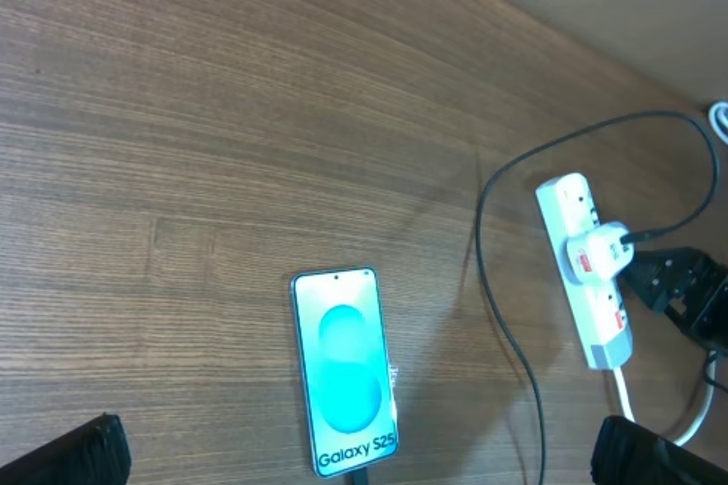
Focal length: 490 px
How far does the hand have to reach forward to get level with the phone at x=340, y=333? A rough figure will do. 0.23 m
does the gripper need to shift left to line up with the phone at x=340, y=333 yep
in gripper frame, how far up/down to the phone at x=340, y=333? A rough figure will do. down: 0.13 m
